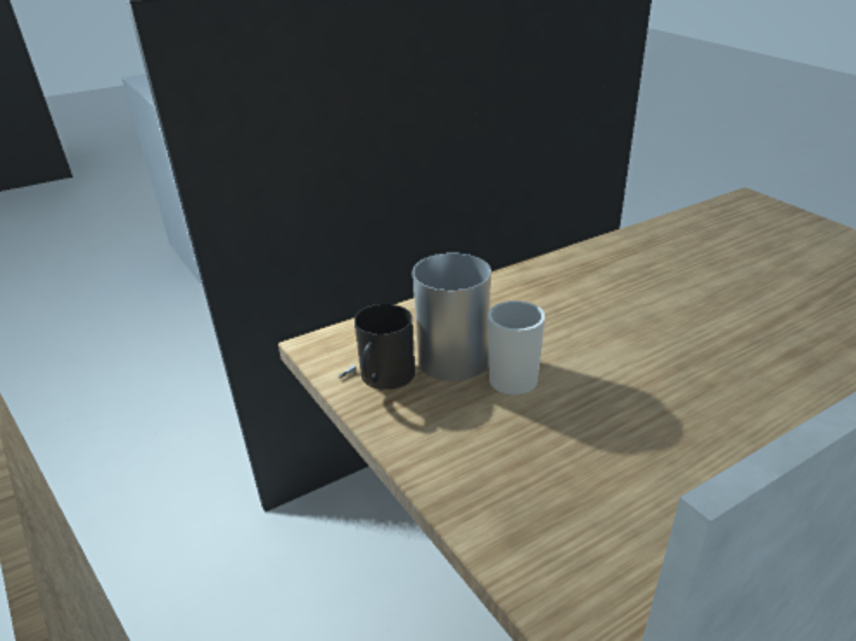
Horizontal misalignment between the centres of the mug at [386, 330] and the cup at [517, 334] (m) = 0.17
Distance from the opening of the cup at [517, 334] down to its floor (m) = 0.10
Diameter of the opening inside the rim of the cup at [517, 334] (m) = 0.06
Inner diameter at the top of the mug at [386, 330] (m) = 0.07
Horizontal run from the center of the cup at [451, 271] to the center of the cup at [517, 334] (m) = 0.09
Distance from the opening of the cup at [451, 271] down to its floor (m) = 0.13
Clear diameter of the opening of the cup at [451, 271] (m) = 0.09
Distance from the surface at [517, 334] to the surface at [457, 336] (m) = 0.08
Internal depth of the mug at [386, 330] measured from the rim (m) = 0.08
